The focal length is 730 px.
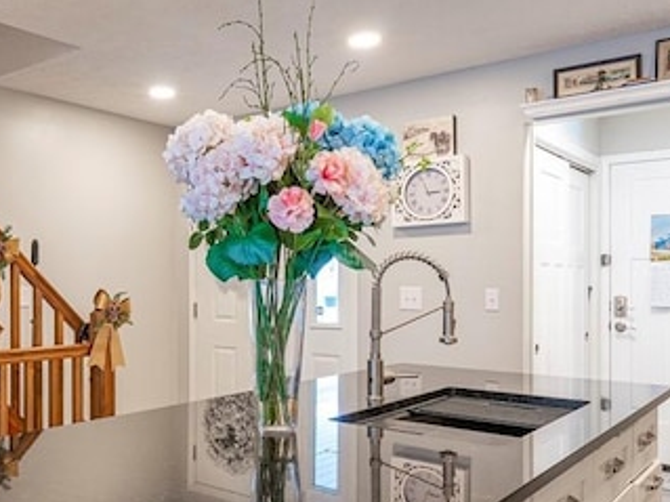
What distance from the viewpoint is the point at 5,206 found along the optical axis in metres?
3.95

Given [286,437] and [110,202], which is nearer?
[286,437]

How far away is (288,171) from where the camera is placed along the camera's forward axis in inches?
51.0

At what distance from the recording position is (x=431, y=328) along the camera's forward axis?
13.6 ft

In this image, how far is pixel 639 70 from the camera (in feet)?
12.1

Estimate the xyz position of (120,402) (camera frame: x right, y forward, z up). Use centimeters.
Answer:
(-141, 460, -99)

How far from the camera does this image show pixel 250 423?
67.4 inches

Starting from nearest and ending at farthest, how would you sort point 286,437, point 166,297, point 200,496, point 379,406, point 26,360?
point 200,496
point 286,437
point 379,406
point 26,360
point 166,297

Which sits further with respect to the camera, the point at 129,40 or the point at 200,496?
the point at 129,40

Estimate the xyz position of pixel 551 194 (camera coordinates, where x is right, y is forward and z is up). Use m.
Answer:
(1.22, 4.55, 0.31)

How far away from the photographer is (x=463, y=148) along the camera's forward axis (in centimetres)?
414

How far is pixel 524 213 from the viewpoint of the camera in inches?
157

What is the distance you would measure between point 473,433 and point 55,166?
3426 millimetres

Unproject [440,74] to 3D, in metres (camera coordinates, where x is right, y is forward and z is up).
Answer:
(0.54, 4.20, 0.94)

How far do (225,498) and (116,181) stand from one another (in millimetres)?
3922

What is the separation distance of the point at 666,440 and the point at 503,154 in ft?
7.72

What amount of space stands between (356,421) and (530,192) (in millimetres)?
2532

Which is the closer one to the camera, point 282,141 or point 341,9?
point 282,141

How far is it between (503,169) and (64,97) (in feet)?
8.25

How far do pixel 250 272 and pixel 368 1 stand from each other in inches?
80.1

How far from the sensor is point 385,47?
12.1 feet

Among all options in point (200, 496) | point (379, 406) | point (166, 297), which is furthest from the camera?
point (166, 297)

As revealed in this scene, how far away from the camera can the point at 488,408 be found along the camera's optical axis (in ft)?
7.16
